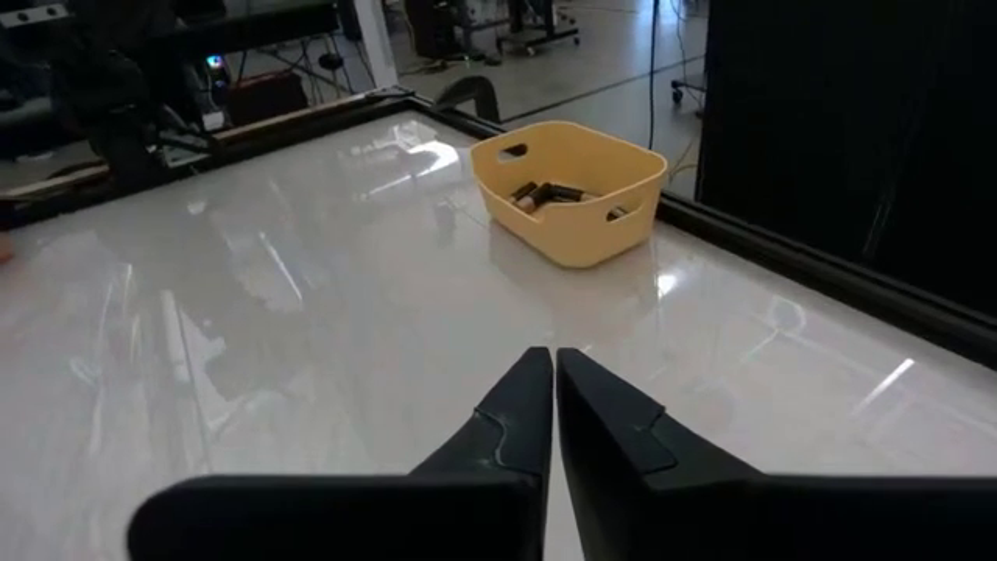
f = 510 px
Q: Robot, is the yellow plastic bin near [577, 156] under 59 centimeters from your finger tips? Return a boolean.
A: True
